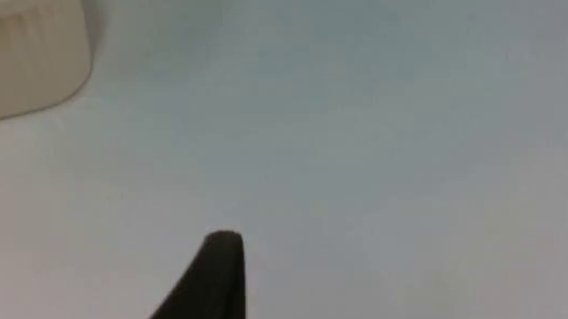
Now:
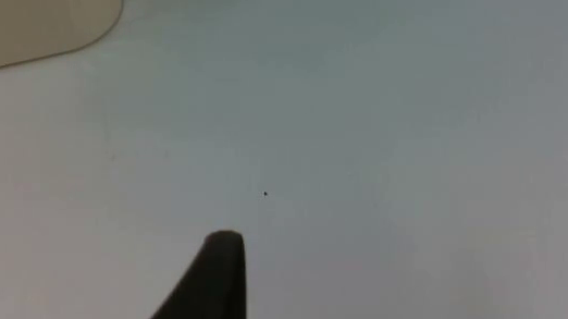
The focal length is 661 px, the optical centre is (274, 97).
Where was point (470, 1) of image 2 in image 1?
[408, 61]
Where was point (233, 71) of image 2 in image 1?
[193, 126]
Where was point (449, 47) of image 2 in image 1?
[389, 102]
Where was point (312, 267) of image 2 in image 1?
[263, 305]
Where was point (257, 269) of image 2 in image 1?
hidden
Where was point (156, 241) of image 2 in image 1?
[119, 285]
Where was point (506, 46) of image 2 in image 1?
[439, 101]
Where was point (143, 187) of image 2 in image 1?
[108, 236]
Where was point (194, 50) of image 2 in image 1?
[157, 107]
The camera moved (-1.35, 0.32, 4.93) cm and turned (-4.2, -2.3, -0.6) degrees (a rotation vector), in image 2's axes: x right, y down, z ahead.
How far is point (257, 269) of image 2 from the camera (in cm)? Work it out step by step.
Match in image 1: hidden, so can't triangulate
Depth by eye ≈ 38.8 cm
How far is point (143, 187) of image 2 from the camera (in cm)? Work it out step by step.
Match in image 1: (108, 236)
Lens distortion: small
With the camera's turn undone = (108, 236) rotated by (4.2, 2.3, 0.6) degrees = (137, 183)
Shift in x = 137 − 143 = -6 px, too small to triangulate
Depth by eye ≈ 43.0 cm
